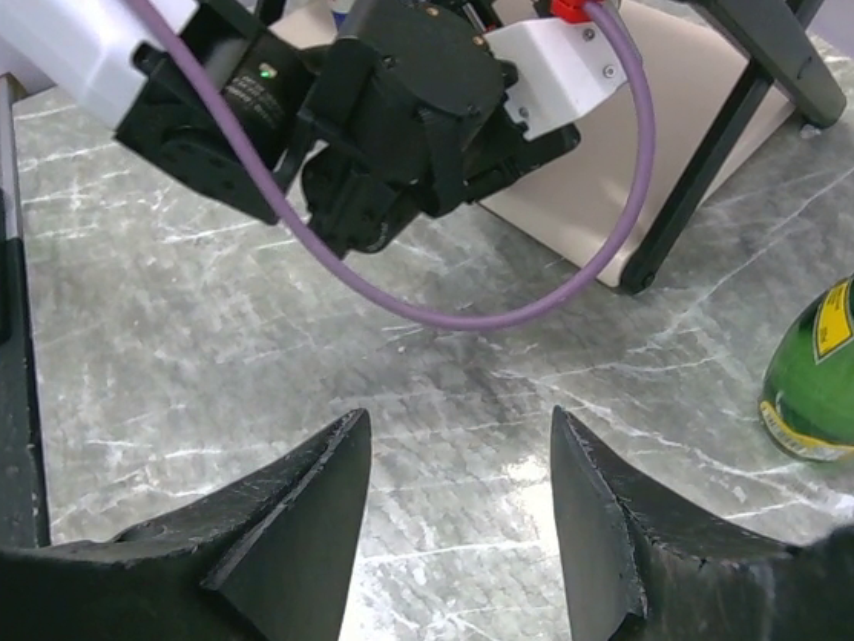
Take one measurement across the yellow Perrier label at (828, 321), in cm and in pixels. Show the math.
Physical size ≈ 1.7 cm
Edge pixels: (814, 323), (852, 319)
Size in pixels = √((852 − 814)² + (323 − 319)²) = 38 px
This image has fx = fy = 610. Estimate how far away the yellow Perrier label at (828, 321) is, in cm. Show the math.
Depth = focal length × physical size / size in pixels = 610 × 1.7 / 38 = 27.3 cm
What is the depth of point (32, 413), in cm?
43.5
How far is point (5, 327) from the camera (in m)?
0.474
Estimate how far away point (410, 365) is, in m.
0.411
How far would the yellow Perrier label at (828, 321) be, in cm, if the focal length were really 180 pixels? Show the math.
Depth = focal length × physical size / size in pixels = 180 × 1.7 / 38 = 8.1 cm
